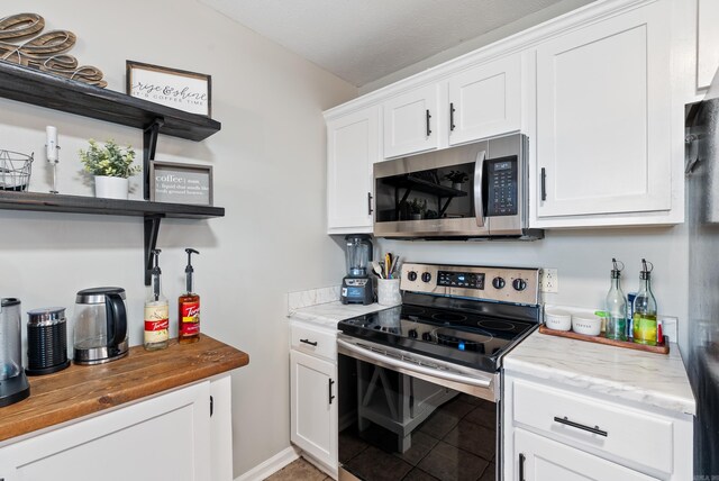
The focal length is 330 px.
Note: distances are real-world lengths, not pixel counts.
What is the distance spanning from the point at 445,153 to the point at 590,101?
602mm

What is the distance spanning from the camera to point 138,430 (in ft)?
3.29

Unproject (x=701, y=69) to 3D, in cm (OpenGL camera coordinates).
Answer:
(111, 56, -107)

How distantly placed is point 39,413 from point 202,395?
1.39 ft

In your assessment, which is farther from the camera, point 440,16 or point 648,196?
point 440,16

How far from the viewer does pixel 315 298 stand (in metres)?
2.15

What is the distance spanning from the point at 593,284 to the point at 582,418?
0.75m

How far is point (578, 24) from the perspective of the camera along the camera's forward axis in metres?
1.29

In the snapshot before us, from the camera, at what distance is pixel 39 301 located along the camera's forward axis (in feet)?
3.91

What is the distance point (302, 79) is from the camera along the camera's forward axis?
2.12 meters

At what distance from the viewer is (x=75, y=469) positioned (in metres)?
0.89

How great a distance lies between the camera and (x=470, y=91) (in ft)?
5.22

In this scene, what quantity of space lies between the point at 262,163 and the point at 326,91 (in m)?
0.79

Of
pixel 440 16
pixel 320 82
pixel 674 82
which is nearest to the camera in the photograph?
pixel 674 82

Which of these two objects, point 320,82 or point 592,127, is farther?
point 320,82

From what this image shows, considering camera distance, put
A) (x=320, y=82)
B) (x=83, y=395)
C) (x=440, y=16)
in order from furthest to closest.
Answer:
(x=320, y=82) > (x=440, y=16) > (x=83, y=395)

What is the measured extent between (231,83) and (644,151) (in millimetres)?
1865

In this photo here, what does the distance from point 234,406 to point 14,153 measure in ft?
4.65

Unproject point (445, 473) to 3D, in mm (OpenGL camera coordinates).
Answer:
(340, -922, -1302)

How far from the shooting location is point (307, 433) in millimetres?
1859

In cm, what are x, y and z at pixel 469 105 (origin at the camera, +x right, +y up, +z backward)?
(53, 66, -159)

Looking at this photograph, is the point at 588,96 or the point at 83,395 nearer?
the point at 83,395

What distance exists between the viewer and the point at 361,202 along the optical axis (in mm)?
2059
